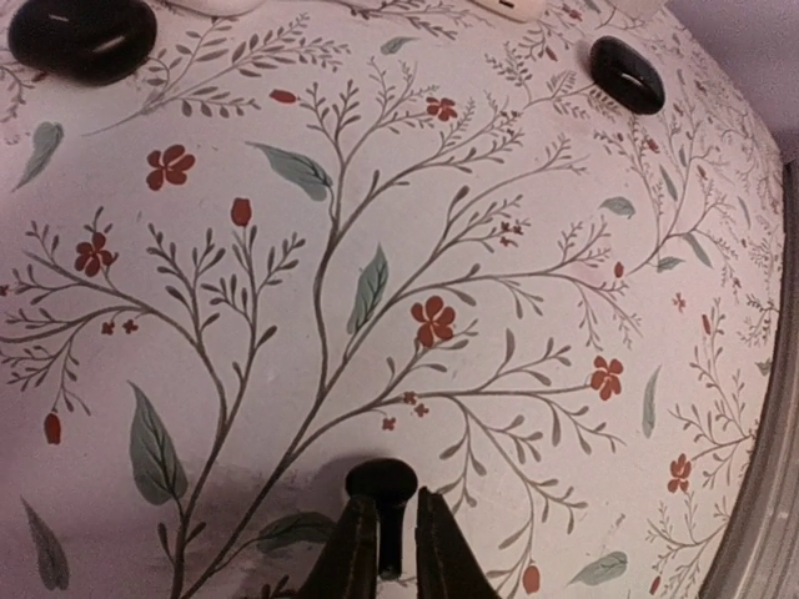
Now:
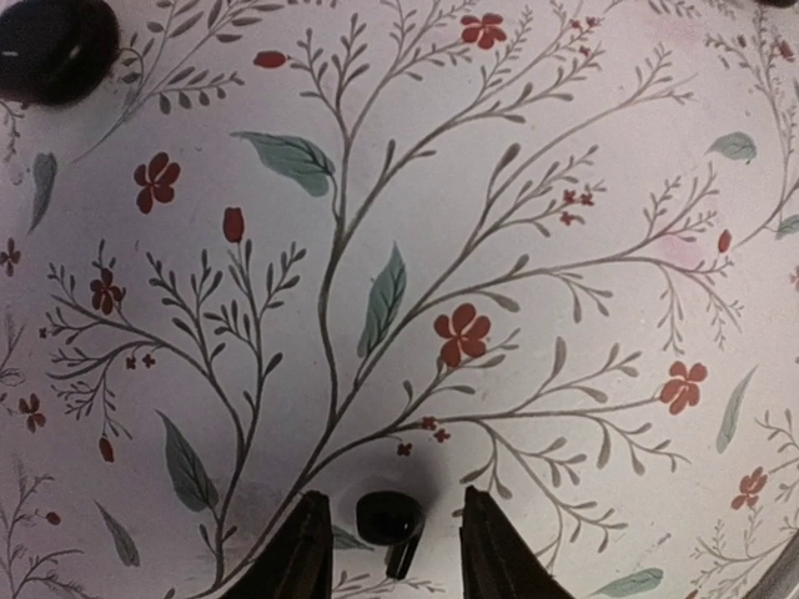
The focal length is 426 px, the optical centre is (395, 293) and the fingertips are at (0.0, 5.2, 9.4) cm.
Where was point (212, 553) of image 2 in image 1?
[170, 561]
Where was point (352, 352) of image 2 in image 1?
[342, 329]
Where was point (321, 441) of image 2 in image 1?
[309, 415]
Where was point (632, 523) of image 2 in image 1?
[590, 502]
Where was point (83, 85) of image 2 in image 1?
[110, 75]
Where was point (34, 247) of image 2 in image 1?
[16, 204]
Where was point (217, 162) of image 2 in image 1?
[231, 161]
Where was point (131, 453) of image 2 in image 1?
[85, 432]
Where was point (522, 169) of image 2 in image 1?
[471, 203]
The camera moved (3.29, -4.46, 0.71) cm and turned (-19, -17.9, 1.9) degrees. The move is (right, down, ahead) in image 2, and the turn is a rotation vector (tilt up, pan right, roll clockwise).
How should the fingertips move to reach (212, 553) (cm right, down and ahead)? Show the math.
Same point in image 1: (170, 561)
Lens distortion: significant, but it mostly cancels in the depth
With the camera's turn undone = (170, 561) rotated by (19, 17.9, -1.9) degrees = (343, 381)
Parallax in y = 381 − 553 = -172 px
Pixels from centre = 381 − 293 = 88 px
Depth = (focal length × move down − pixels from centre × move ahead) ÷ parallax = (426 × (-4.46) − 88 × 0.71) ÷ (-172) = (-1899.96 − 62.48) ÷ (-172) = -1962.44 ÷ (-172) = 11.4 cm
Right of the camera ≈ -6.0 cm
Down from the camera ≈ 8.6 cm
Offset = (right, down, depth) − fingertips = (-6.0, 8.6, 11.4) − (0.0, 5.2, 9.4) = (-6.0, 3.4, 2.0) cm
Between the fingers? no
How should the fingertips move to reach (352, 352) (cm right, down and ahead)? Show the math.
Same point in image 1: (342, 329)
Lens distortion: small
With the camera's turn undone = (342, 329) rotated by (19, 17.9, -1.9) degrees = (477, 183)
Parallax in y = 183 − 352 = -169 px
Pixels from centre = 183 − 293 = -110 px
Depth = (focal length × move down − pixels from centre × move ahead) ÷ parallax = (426 × (-4.46) − (-110) × 0.71) ÷ (-169) = (-1899.96 − (-78.1)) ÷ (-169) = -1821.86 ÷ (-169) = 10.8 cm
Right of the camera = (x − centre x) × depth ÷ focal length = (352 − 395) × 10.8 ÷ 426 = -1.1 cm
Down from the camera = (y − centre y) × depth ÷ focal length = (352 − 293) × 10.8 ÷ 426 = 1.5 cm
Offset = (right, down, depth) − fingertips = (-1.1, 1.5, 10.8) − (0.0, 5.2, 9.4) = (-1.1, -3.7, 1.4) cm
Between the fingers? no
